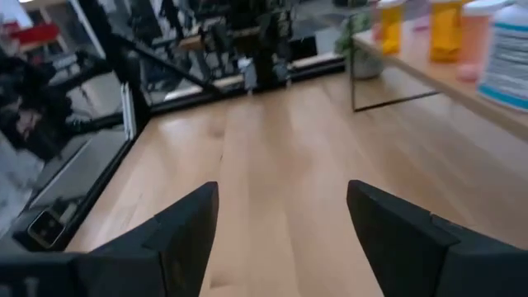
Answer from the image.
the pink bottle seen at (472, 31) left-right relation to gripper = Right.
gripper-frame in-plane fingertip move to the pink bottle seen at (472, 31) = Right: 16.4 centimeters, then up: 6.9 centimeters.
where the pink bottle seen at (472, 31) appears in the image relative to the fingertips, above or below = Above.
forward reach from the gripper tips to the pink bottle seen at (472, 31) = 14.6 centimeters.
